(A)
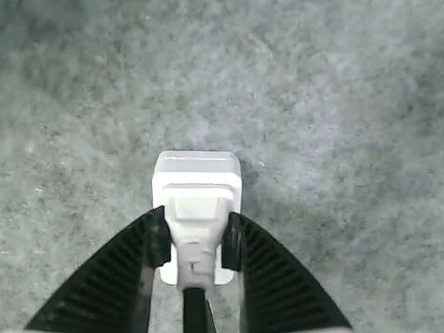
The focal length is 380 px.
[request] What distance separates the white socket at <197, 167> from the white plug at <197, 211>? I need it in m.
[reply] 0.015 m
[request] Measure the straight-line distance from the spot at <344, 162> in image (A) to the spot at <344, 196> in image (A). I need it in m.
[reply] Straight line: 0.015 m.
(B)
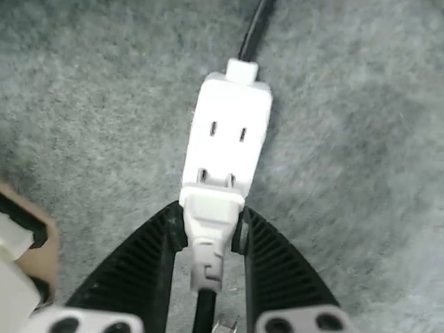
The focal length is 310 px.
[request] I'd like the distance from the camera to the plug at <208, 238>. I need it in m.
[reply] Roughly 0.116 m.
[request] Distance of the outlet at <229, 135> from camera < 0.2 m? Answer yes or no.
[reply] yes
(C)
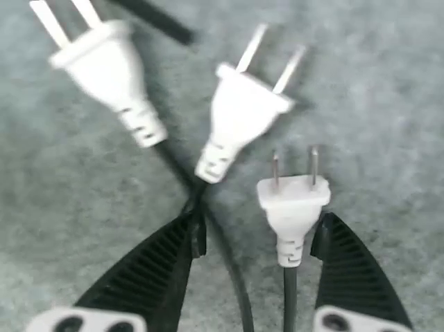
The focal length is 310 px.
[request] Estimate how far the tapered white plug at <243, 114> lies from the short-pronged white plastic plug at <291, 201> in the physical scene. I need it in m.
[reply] Roughly 0.042 m.
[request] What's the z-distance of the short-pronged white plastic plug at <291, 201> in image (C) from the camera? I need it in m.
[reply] The short-pronged white plastic plug at <291, 201> in image (C) sits about 0.132 m away.
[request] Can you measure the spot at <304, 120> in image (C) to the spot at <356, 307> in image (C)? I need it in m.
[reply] I get 0.067 m.
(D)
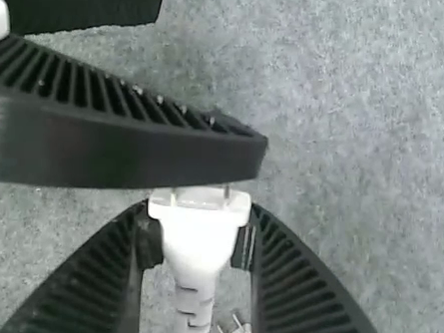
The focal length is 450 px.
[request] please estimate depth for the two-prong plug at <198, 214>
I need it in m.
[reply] 0.120 m from the camera.
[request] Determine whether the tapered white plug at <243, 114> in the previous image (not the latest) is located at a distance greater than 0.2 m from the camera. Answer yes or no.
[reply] no
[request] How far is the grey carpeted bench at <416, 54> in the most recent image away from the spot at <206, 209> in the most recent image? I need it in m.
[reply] Roughly 0.289 m in a straight line.
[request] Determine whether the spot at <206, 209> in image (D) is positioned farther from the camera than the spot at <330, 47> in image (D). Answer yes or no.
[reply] no
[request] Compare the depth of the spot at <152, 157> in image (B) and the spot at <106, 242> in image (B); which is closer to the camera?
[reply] That's the spot at <152, 157> in image (B).
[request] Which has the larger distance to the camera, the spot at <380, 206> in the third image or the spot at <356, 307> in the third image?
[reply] The spot at <380, 206> in the third image, it's more distant.
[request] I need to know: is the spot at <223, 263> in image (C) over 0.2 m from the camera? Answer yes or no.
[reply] no
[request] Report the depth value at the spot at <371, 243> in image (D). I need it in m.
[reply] About 0.342 m.
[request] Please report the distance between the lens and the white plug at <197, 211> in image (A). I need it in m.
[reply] Maybe 0.125 m.
